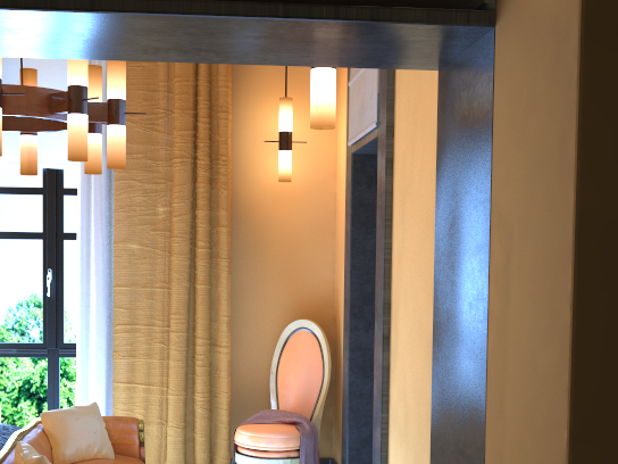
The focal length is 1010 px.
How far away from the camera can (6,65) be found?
6770 mm

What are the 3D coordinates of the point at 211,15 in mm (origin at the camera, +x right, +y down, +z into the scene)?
(-233, -514, 2456)

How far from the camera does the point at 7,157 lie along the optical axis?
22.2 feet

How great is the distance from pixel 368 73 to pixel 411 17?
287 centimetres

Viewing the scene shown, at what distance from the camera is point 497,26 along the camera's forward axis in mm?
2524

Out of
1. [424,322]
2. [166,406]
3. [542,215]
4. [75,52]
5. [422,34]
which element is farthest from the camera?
[166,406]

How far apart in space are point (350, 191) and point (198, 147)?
3.67ft

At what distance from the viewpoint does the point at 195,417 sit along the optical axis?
643cm

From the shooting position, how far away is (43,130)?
4969mm

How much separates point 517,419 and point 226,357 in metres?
4.33

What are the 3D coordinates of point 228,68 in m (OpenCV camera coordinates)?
(-0.51, -1.03, 6.53)

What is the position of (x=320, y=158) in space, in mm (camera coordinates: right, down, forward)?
(78, -483, 6771)

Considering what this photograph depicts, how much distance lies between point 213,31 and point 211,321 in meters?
4.08

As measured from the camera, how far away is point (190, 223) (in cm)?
645

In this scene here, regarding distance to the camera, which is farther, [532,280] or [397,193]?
[397,193]

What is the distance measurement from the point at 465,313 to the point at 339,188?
403cm

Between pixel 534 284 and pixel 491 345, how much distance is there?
344mm

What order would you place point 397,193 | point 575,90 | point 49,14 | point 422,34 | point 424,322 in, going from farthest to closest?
point 397,193
point 424,322
point 422,34
point 49,14
point 575,90

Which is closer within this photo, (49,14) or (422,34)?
(49,14)

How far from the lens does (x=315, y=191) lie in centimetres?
676

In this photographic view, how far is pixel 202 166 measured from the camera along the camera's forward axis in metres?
6.46

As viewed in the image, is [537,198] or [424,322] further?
[424,322]

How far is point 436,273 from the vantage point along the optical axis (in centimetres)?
306
